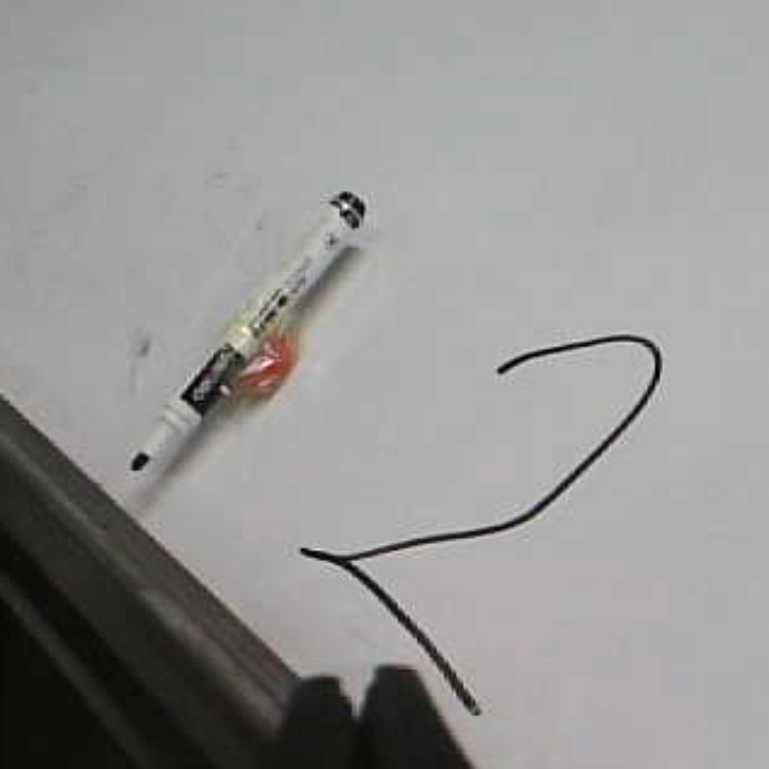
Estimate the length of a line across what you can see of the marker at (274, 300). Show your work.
Physical size ≈ 13.5 cm
Edge pixels: (135, 469), (358, 200)
Apparent size = √((358 − 135)² + (469 − 200)²) = 349 px
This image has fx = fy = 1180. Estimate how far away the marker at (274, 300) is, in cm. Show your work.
Distance = focal length × physical size / apparent size = 1180 × 13.5 / 349 = 45.6 cm
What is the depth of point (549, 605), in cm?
34.8
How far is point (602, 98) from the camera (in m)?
0.465
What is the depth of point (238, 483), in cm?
43.5
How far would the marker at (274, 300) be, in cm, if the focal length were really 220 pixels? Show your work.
Distance = focal length × physical size / apparent size = 220 × 13.5 / 349 = 8.5 cm
